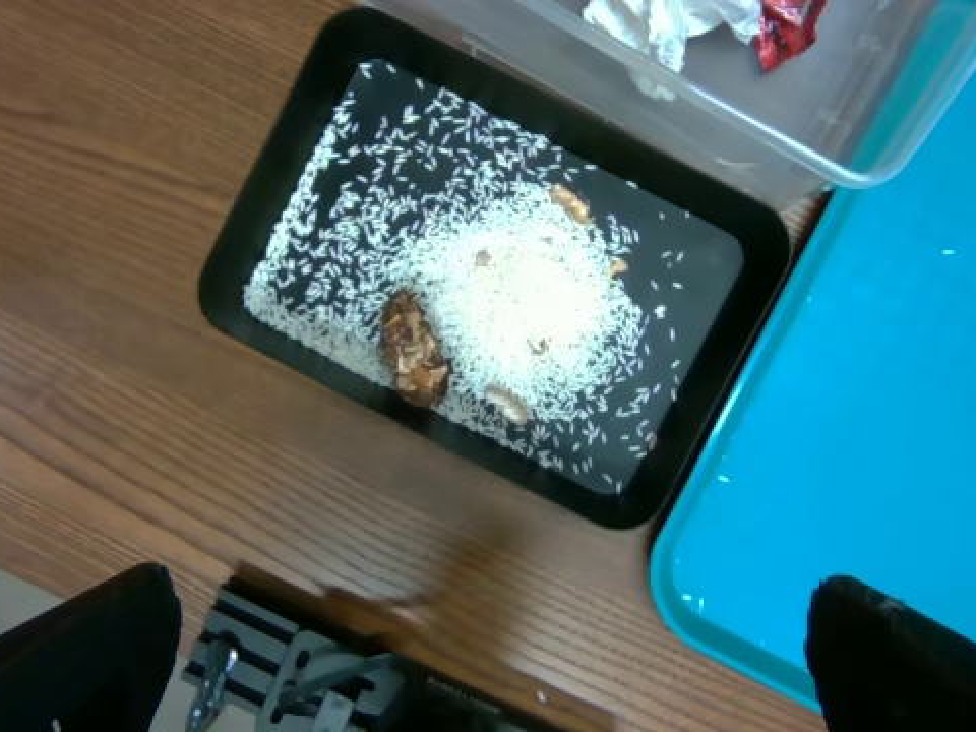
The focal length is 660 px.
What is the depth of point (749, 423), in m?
0.38
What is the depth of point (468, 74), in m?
0.36
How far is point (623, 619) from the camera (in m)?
0.38
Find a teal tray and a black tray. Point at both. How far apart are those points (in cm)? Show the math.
Teal tray: pixel (922, 464), depth ~ 37.3 cm
Black tray: pixel (364, 37), depth ~ 35.7 cm
Difference across the image ~ 39.2 cm
Depth difference = 37.3 - 35.7 = 1.6 cm
Straight-line distance = sqrt(difference across the image**2 + depth difference**2) = sqrt(39.2**2 + 1.6**2) = 39.2 cm
